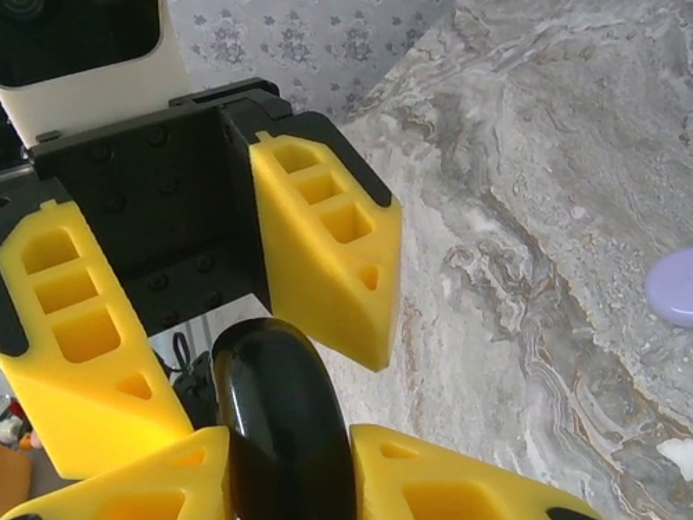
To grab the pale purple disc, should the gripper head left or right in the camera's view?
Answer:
right
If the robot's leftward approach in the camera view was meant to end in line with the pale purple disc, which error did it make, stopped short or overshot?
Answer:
overshot
